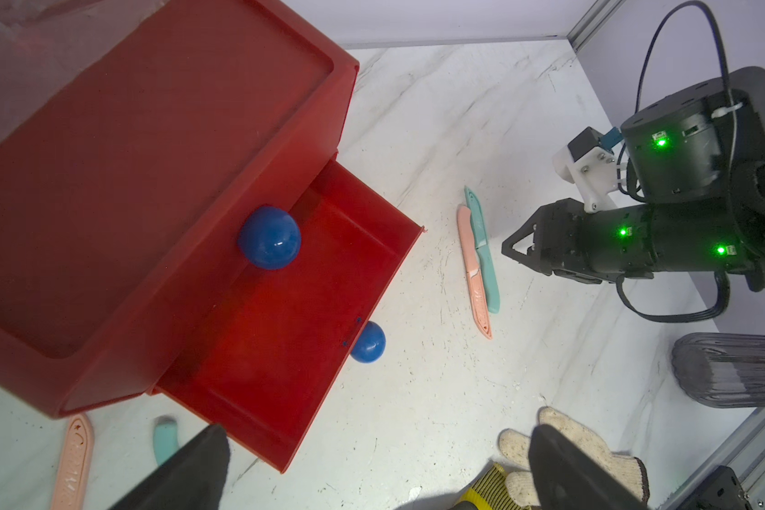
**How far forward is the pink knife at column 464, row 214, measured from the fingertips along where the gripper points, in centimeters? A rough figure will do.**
35 centimeters

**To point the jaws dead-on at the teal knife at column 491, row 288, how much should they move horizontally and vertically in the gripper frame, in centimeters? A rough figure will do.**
right by 15 centimeters; down by 12 centimeters

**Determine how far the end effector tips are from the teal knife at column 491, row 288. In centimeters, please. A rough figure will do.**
35 centimeters

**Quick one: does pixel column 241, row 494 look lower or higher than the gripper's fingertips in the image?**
lower

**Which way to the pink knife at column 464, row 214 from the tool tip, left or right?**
right

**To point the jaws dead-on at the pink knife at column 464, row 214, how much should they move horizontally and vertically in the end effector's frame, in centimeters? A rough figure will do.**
right by 11 centimeters; down by 4 centimeters

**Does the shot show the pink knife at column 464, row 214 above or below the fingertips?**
above

